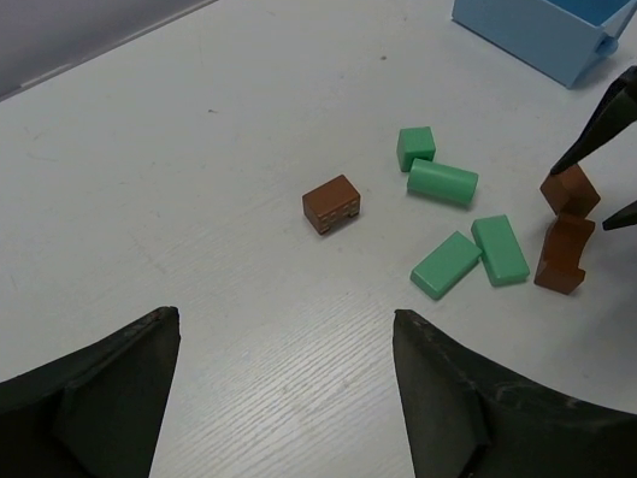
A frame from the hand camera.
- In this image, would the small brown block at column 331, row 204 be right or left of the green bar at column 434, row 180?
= left
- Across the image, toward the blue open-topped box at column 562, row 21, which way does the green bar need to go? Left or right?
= right
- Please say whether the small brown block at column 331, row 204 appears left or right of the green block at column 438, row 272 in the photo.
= left
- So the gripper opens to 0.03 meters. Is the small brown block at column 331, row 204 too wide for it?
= Yes
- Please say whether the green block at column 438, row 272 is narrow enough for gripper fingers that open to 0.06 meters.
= Yes
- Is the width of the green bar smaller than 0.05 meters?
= Yes
